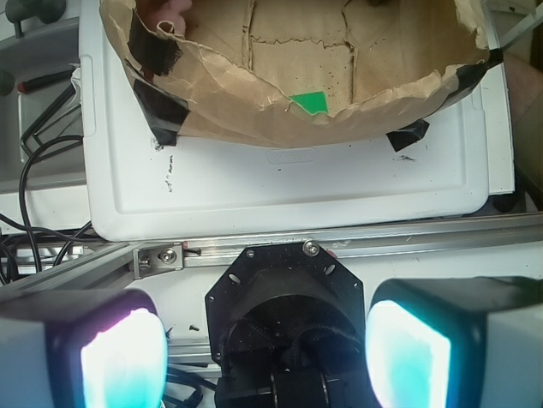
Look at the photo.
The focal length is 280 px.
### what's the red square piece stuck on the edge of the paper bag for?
It's green, not red; purpose unclear.

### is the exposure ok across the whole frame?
No, the two glowing patches at the bottom are blown out.

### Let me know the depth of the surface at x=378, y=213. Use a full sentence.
Seen from the camera, the surface at x=378, y=213 lies at a depth of 277 millimetres.

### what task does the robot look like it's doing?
Unclear, maybe picking from or placing into the container.

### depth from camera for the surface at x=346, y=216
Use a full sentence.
In camera coordinates, the surface at x=346, y=216 has a depth of 275 millimetres.

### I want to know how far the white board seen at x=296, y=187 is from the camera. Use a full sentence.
The white board seen at x=296, y=187 lies at roughly 276 millimetres from the camera.

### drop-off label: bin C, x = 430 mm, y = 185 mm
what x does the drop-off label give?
The label gives x as 430 mm.

